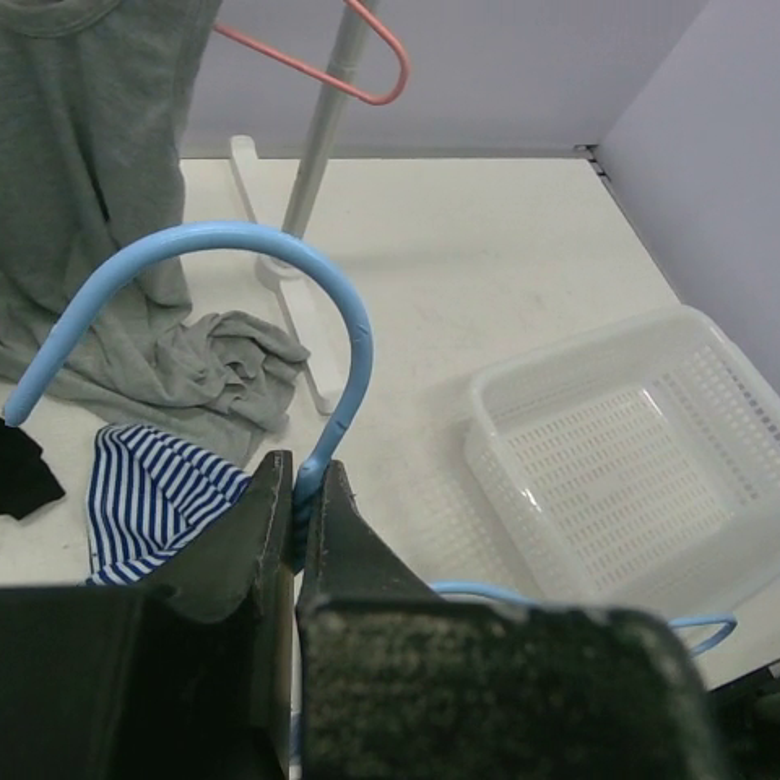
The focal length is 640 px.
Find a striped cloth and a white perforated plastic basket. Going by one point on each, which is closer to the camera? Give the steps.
Striped cloth: pixel (158, 488), depth ~ 52.2 cm
White perforated plastic basket: pixel (649, 475), depth ~ 69.7 cm
Compare the depths: 52.2 < 69.7
Closer to the camera: striped cloth
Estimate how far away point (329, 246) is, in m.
0.74
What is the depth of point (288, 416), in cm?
60.9
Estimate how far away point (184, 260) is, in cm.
67.4
